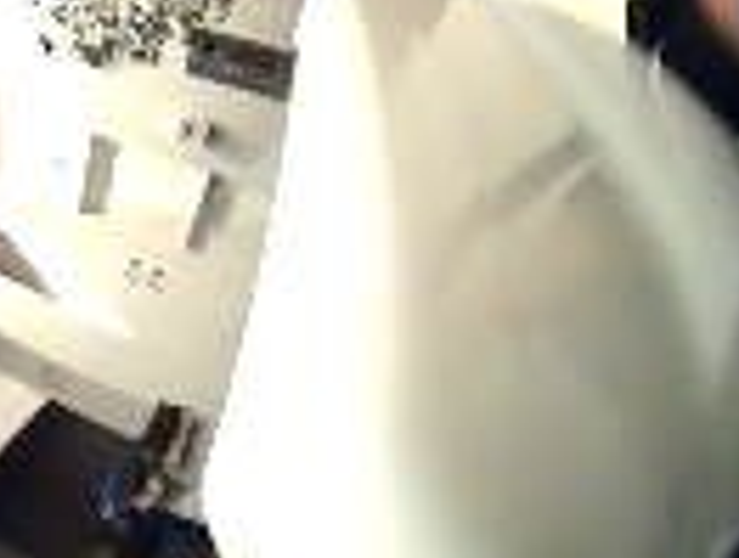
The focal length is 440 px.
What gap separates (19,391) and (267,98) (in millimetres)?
4451

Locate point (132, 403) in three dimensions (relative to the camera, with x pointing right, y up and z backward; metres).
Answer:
(-1.431, -0.913, -2.698)

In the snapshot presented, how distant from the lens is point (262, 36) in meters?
2.452

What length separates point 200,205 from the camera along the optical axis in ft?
11.238

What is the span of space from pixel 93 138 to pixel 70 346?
1676mm

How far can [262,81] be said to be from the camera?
8.560ft

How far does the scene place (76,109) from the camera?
2532 mm

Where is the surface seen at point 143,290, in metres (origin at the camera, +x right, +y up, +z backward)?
(-1.720, -0.161, -3.260)

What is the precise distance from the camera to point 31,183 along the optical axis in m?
3.038

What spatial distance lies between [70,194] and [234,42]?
2.094m

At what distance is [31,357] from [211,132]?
2.081m

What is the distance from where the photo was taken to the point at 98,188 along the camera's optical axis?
329.5 centimetres

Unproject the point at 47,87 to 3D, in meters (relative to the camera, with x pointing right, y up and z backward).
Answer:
(-2.230, 1.341, -2.354)

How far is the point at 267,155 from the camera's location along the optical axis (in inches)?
118.68

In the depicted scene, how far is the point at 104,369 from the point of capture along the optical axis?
266.0 centimetres

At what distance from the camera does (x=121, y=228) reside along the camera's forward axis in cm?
351.7
